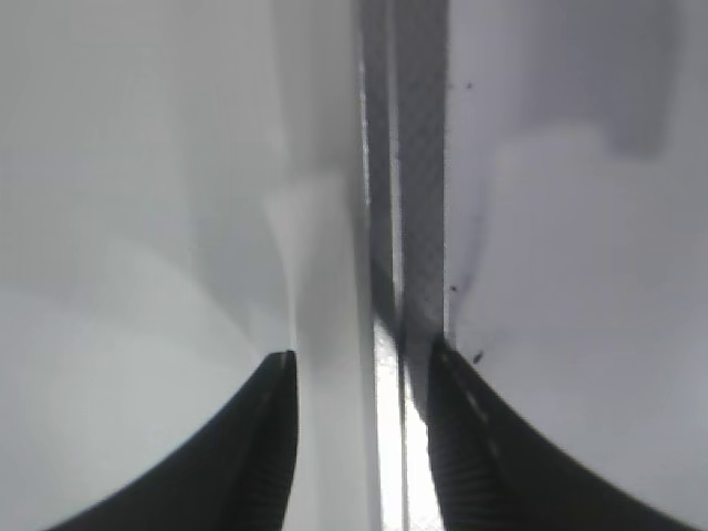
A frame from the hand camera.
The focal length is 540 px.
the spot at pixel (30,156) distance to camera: 4.1 inches.
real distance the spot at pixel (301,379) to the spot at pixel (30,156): 2.8 inches.
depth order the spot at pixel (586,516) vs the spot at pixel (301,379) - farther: The spot at pixel (301,379).
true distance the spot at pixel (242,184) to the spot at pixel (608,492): 3.1 inches.
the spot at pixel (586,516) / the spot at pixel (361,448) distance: 2.9 inches.
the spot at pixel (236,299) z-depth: 4.6 inches.
